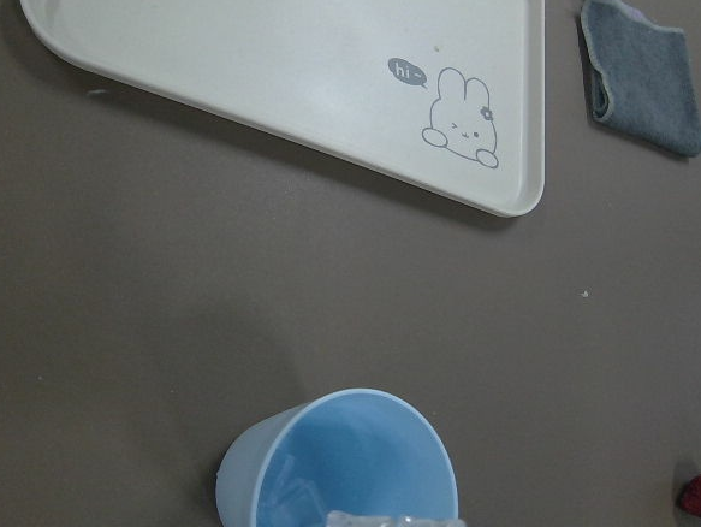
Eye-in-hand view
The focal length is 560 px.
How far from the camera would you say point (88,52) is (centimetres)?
25.9 centimeters
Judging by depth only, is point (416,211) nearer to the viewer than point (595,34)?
Yes
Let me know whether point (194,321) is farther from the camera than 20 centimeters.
Yes
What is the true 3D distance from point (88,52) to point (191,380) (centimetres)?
15.9 centimeters
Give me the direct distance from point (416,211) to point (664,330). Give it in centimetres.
21.9 centimeters
